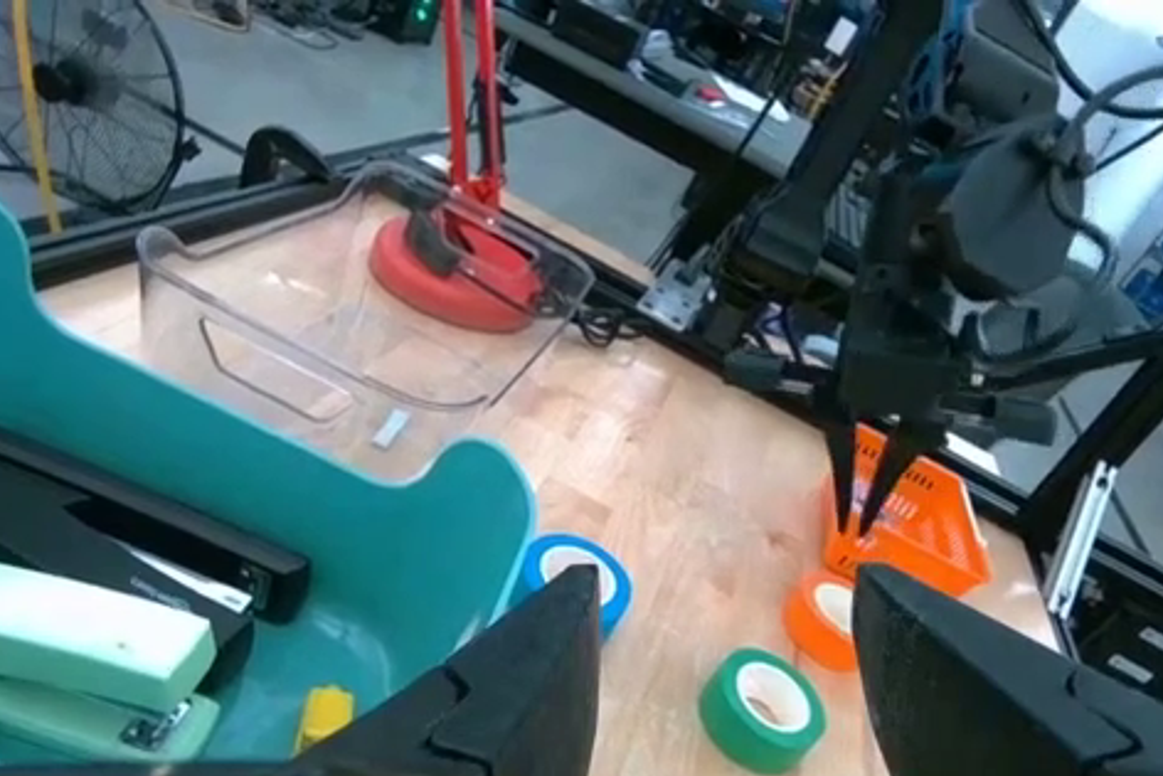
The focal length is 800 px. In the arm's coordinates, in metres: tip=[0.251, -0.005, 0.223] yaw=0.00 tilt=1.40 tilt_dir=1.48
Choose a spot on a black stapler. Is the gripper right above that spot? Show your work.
Black stapler: pixel (89, 523)
Going straight down, the gripper lands: below the image
Gap right in the image ≈ -0.162 m
Gap up in the image ≈ 0.172 m
Image right, in the arm's axes = (cos(yaw), sin(yaw)) = (cos(0.00), sin(0.00)) = (1.000, 0.000)
Image up, in the arm's axes = (-sin(yaw), cos(yaw)) = (0.000, 1.000)
Move = gap right * image right + gap up * image up = -0.162 * (1.000, 0.000) + 0.172 * (0.000, 1.000) = (-0.162, 0.172) m
New position = tip + move = (0.251, -0.005) + (-0.162, 0.172) = (0.089, 0.167) m
Distance to move = sqrt((-0.162)^2 + 0.172^2) = 0.236 m
Lined up (within 0.02 m)? 0.236 >= 0.02, so no
